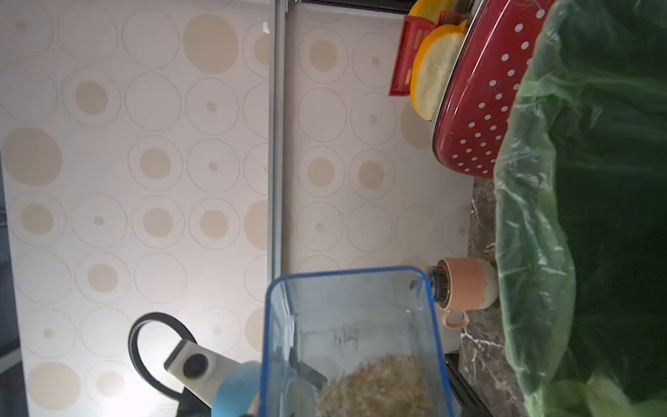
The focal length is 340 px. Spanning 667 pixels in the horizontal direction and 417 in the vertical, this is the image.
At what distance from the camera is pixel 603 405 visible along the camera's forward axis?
11.6 centimetres

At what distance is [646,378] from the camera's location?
122 millimetres

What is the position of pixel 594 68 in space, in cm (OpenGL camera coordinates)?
(9.8, 4.8, -12.3)

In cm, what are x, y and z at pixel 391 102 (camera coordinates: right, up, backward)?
(13.2, 21.2, -74.9)

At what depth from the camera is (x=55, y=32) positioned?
71.2 centimetres

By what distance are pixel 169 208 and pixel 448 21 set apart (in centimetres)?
62.9

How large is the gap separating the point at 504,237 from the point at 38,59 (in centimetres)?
88.7

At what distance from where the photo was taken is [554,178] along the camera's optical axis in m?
0.13

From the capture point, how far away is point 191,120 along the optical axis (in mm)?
732

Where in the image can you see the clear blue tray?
[350, 313]

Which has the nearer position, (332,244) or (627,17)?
(627,17)

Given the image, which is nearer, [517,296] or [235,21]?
[517,296]

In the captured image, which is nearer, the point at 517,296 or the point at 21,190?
the point at 517,296

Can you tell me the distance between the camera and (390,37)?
74.0 cm

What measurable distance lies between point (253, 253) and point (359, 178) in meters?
0.28

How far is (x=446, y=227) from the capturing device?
2.541 feet

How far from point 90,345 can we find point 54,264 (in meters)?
0.17

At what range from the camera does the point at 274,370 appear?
0.297 feet
